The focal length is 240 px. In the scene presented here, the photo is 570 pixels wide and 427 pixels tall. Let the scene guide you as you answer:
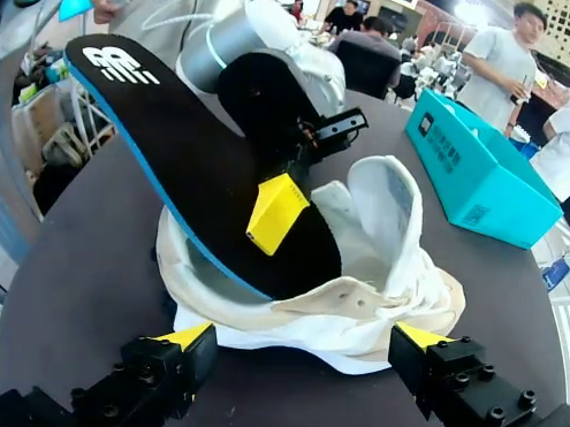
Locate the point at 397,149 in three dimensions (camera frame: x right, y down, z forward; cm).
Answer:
(24.8, -15.1, 48.9)

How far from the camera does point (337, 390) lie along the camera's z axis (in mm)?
167

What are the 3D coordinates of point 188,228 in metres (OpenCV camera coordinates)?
(-0.040, 0.005, 0.094)

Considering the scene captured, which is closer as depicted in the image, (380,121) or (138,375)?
(138,375)

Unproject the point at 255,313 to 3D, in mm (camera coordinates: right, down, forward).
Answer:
(-18, 57, 130)

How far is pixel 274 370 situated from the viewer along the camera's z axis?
0.17 m

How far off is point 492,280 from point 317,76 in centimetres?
39.6

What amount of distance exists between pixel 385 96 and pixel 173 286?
185.9cm

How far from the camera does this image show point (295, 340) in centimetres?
14.3

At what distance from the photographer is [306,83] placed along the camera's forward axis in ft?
0.59

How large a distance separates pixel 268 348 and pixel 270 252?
4.49 inches

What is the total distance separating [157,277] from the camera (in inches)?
8.52

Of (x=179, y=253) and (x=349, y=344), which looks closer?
(x=179, y=253)

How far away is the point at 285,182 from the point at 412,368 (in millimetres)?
110

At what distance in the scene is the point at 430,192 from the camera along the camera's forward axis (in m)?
0.40

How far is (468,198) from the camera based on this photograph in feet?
1.01

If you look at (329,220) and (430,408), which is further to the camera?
(329,220)

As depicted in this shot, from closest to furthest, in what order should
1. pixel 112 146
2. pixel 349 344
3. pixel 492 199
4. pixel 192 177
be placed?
pixel 192 177
pixel 349 344
pixel 492 199
pixel 112 146

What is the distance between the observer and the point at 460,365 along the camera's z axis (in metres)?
0.05

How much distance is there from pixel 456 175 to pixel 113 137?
649 millimetres

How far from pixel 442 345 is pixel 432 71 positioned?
576.2cm

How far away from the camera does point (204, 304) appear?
0.437 feet

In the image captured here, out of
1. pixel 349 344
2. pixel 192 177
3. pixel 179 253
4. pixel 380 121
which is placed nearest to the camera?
pixel 192 177
